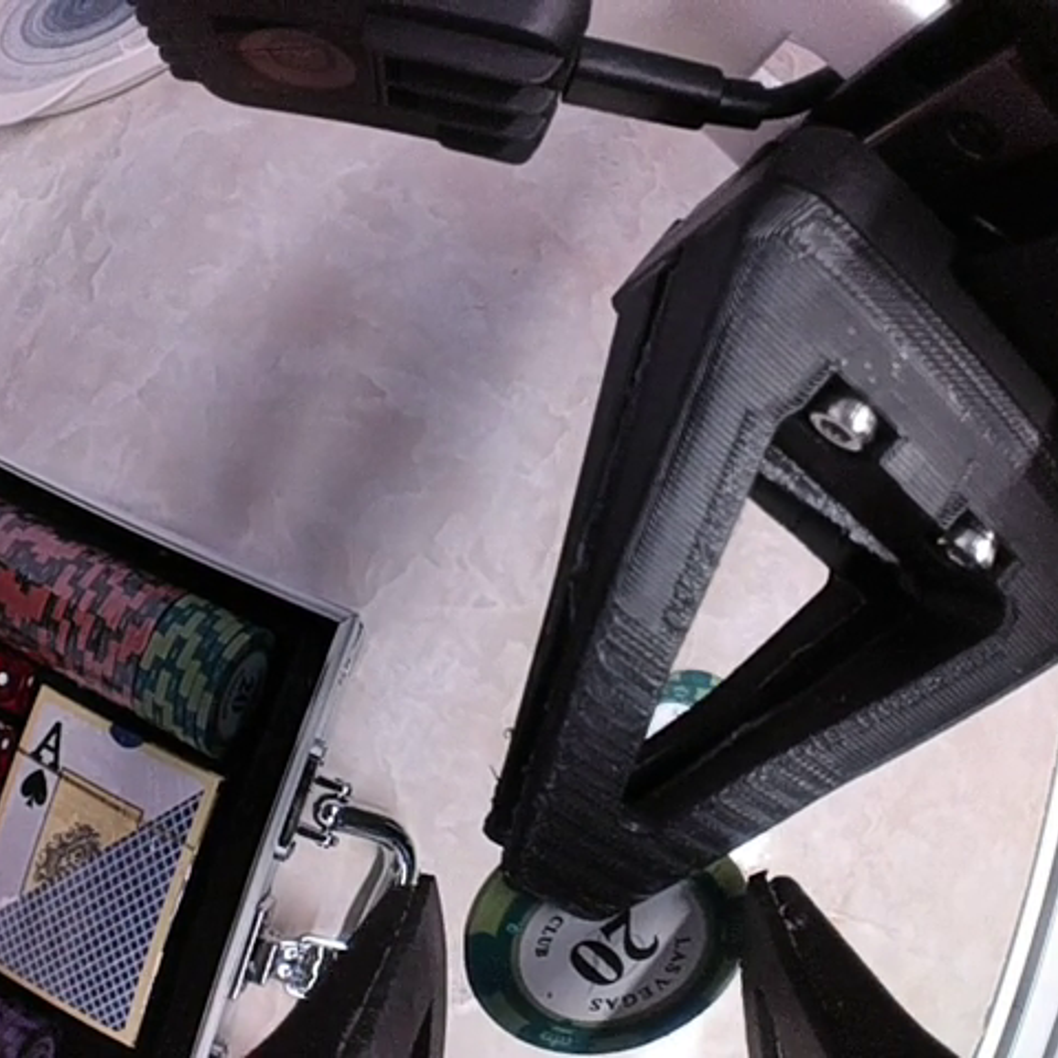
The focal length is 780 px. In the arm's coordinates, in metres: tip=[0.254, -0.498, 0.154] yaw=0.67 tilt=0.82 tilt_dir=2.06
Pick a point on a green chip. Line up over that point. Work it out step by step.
Green chip: at (576, 986)
Spot straight below the gripper: (591, 915)
Gap right in the image ≈ -0.002 m
Gap up in the image ≈ -0.010 m
Image right, in the arm's axes = (cos(yaw), sin(yaw)) = (cos(0.67), sin(0.67)) = (0.784, 0.621)
Image up, in the arm's axes = (-sin(yaw), cos(yaw)) = (-0.621, 0.784)
Move = gap right × image right + gap up × image up = -0.002 × (0.784, 0.621) + (-0.010) × (-0.621, 0.784) = (0.005, -0.009) m
New position = tip + move = (0.254, -0.498) + (0.005, -0.009) = (0.259, -0.507) m
Distance to move = √(0.005² + (-0.009)²) = 0.010 m
Lined up before moving (within 0.02 m)? 0.010 < 0.02, so yes
